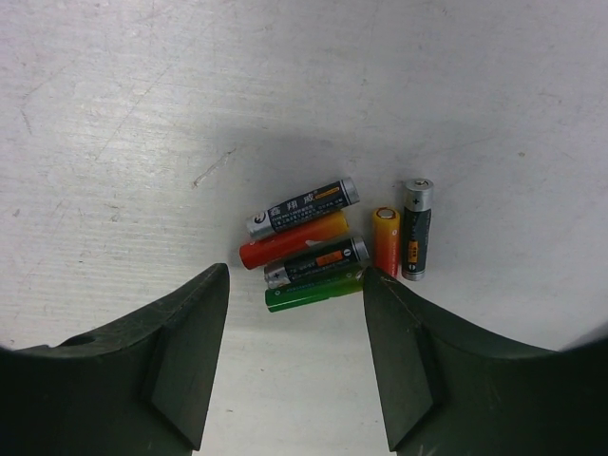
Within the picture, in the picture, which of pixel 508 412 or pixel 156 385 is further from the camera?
pixel 156 385

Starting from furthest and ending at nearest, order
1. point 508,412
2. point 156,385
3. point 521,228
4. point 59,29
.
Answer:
1. point 521,228
2. point 59,29
3. point 156,385
4. point 508,412

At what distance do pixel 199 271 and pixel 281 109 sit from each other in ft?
0.249

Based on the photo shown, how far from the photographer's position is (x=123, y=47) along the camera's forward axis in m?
0.111

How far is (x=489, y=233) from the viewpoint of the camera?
15.1cm

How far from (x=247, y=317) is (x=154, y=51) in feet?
0.375

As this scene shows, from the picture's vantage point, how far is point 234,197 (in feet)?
0.457

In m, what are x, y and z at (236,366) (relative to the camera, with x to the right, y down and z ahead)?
(-0.034, 0.071, 0.191)

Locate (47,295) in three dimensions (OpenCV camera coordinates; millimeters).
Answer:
(-112, 30, 162)

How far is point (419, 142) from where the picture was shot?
13.0 cm

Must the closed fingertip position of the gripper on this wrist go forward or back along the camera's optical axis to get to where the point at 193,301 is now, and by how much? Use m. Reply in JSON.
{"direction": "back", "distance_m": 0.046}

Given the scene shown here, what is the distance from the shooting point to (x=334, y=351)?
187 mm

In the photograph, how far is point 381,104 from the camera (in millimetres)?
122

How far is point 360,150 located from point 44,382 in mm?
110

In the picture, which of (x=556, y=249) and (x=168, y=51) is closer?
(x=168, y=51)

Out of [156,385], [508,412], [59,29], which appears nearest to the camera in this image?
[508,412]

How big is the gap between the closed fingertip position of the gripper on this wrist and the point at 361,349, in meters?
0.065

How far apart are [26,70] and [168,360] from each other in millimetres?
100

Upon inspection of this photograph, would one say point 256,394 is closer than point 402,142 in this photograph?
No

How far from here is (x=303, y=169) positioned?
13.4 cm

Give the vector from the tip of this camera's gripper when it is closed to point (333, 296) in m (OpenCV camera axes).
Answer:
(0.016, 0.010, 0.006)

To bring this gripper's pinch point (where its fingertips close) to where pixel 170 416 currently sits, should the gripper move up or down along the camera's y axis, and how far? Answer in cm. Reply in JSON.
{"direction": "down", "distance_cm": 2.4}

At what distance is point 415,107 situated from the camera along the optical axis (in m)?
0.123

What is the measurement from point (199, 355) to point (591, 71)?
5.93 inches

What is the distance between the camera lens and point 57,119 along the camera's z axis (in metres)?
0.122

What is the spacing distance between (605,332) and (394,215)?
0.137m

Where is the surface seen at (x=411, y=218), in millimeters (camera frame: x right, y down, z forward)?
(40, -3, 137)
